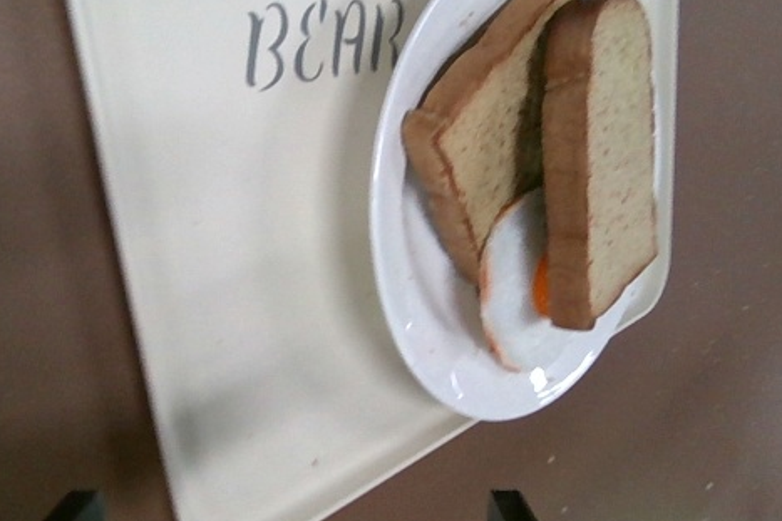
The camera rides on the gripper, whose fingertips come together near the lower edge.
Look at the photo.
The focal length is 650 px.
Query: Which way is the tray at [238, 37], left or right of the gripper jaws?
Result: I'm going with left.
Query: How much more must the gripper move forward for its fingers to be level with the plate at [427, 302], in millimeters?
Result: Approximately 130 mm.
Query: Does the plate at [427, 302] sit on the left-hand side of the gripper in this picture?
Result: no
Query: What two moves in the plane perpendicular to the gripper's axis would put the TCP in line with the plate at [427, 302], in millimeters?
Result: Shift 50 mm to the right and 31 mm up.
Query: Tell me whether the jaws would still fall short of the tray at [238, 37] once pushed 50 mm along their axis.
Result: yes
